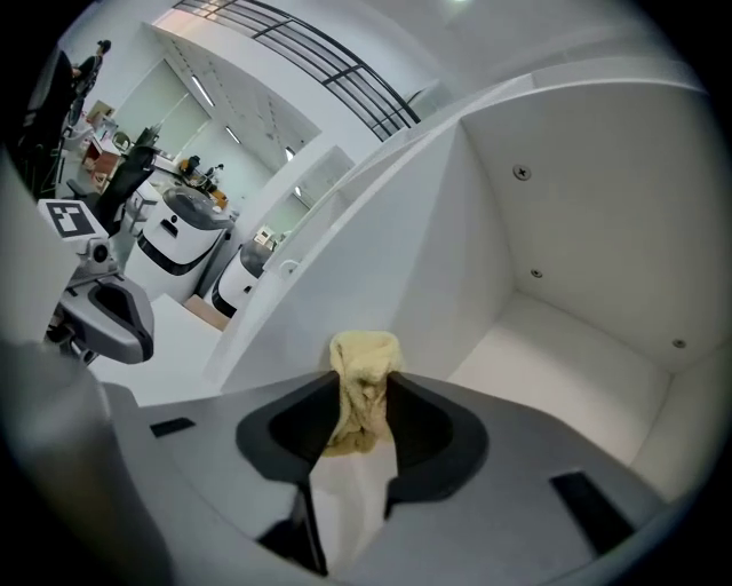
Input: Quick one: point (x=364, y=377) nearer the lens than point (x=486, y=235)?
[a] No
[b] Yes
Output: [b] Yes
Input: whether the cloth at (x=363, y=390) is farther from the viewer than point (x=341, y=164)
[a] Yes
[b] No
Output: [b] No
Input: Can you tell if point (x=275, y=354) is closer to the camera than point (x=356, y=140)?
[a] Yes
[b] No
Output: [a] Yes
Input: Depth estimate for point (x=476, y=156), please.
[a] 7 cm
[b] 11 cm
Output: [b] 11 cm
